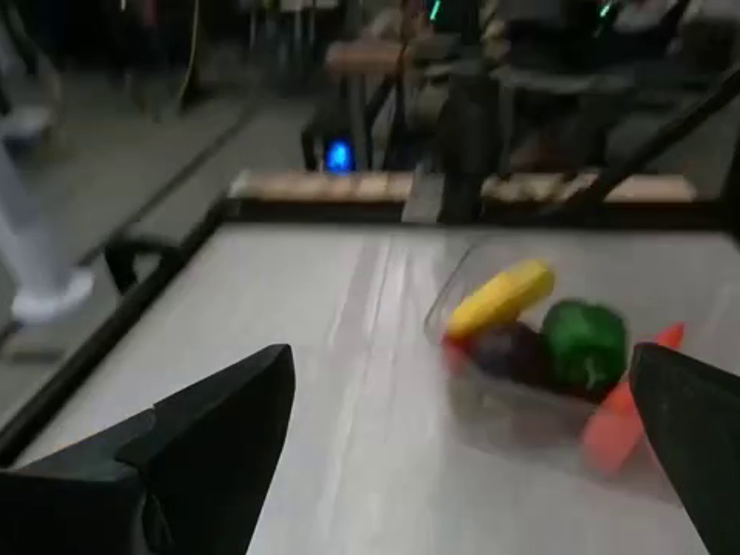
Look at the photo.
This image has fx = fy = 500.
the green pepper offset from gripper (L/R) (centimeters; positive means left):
-12.5
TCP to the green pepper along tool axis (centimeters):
26.9
